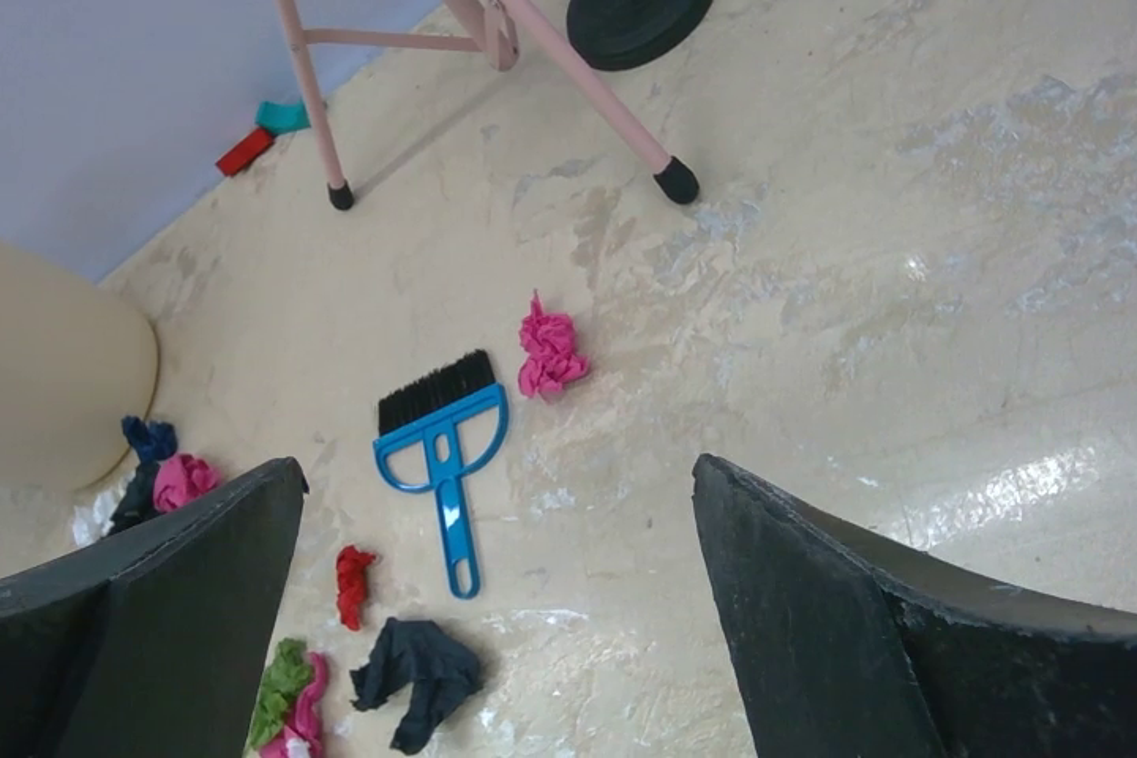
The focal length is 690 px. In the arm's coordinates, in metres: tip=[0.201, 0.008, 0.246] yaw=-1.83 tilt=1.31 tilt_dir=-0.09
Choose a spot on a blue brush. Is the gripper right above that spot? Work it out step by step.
Blue brush: pixel (447, 452)
Where the gripper would land: (765, 620)
Error right in the picture ≈ -0.184 m
Error up in the picture ≈ 0.119 m
Picture right, in the arm's axes = (cos(yaw), sin(yaw)) = (cos(-1.83), sin(-1.83)) = (-0.256, -0.967)
Picture up, in the arm's axes = (-sin(yaw), cos(yaw)) = (0.967, -0.256)
Move = error right × picture right + error up × picture up = -0.184 × (-0.256, -0.967) + 0.119 × (0.967, -0.256) = (0.162, 0.147) m
New position = tip + move = (0.201, 0.008) + (0.162, 0.147) = (0.363, 0.155) m
Distance to move = √(0.162² + 0.147²) = 0.219 m
Lined up (within 0.02 m)? 0.219 ≥ 0.02, so no
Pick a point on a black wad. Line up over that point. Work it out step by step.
Black wad: pixel (417, 671)
Where the gripper would land: (765, 620)
Error right in the picture ≈ -0.192 m
Error up in the picture ≈ -0.017 m
Picture right, in the arm's axes = (cos(yaw), sin(yaw)) = (cos(-1.83), sin(-1.83)) = (-0.256, -0.967)
Picture up, in the arm's axes = (-sin(yaw), cos(yaw)) = (0.967, -0.256)
Move = error right × picture right + error up × picture up = -0.192 × (-0.256, -0.967) + (-0.017) × (0.967, -0.256) = (0.033, 0.190) m
New position = tip + move = (0.201, 0.008) + (0.033, 0.190) = (0.234, 0.198) m
Distance to move = √(0.033² + 0.190²) = 0.193 m
Lined up to begin with (within 0.02 m)? 0.193 ≥ 0.02, so no
